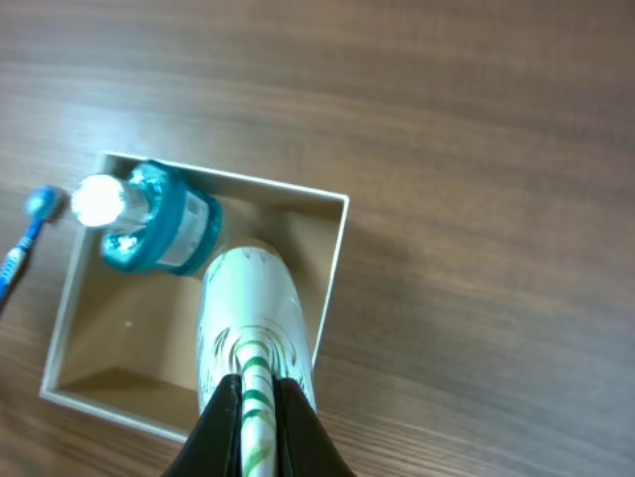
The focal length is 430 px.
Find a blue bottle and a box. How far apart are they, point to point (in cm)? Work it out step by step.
Blue bottle: at (159, 217), depth ~ 28.0 cm
Box: at (121, 359), depth ~ 40.5 cm
Difference across the image ~ 14.5 cm
Depth difference = 40.5 - 28.0 = 12.5 cm
Straight-line distance = sqrt(difference across the image**2 + depth difference**2) = sqrt(14.5**2 + 12.5**2) = 19.1 cm
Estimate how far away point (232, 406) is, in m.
0.075
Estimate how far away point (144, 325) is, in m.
0.406
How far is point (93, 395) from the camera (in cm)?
33.4
